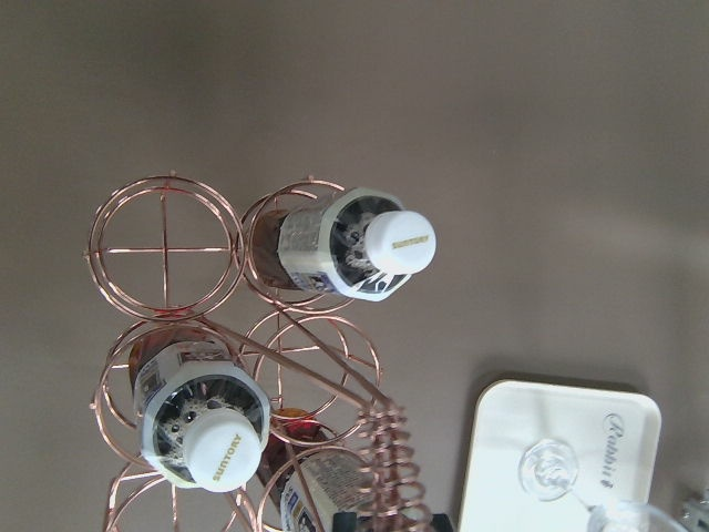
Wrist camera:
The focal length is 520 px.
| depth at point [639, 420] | 58.7 centimeters |
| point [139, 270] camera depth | 48.6 centimeters |
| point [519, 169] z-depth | 54.0 centimeters |
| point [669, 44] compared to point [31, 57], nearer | Point [31, 57] |
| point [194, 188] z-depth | 48.8 centimeters |
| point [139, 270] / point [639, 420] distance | 56.5 centimeters |
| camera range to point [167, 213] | 48.5 centimeters |
